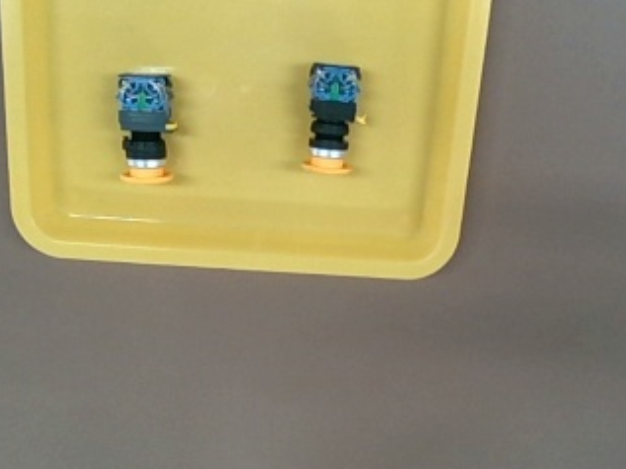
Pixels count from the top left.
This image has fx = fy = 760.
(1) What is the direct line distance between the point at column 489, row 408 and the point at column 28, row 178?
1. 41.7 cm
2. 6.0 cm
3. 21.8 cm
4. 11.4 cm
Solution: 1.
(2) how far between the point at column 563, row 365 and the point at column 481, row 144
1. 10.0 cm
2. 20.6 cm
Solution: 2.
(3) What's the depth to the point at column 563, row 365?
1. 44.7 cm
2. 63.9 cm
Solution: 2.
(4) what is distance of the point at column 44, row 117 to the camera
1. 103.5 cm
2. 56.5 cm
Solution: 2.
